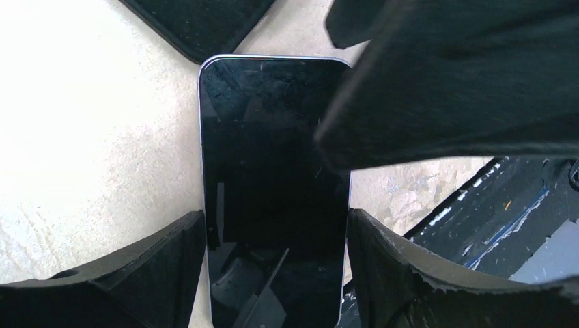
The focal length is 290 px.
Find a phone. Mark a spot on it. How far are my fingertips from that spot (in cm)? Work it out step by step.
Where the fingertips would meet: pixel (278, 216), depth ≈ 14.8 cm
Phone: pixel (278, 198), depth ≈ 14.0 cm
Ahead = object depth - fingertip depth = 14.0 - 14.8 = -0.8 cm
Right of the fingertips ≈ 0.0 cm
Down from the fingertips ≈ -1.0 cm
Straight-line distance = sqrt(ahead^2 + right^2 + down^2) = sqrt((-0.8)^2 + 0.0^2 + (-1.0)^2) = 1.3 cm
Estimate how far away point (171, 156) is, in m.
0.141
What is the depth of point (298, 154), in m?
0.136
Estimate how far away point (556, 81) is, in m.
0.048
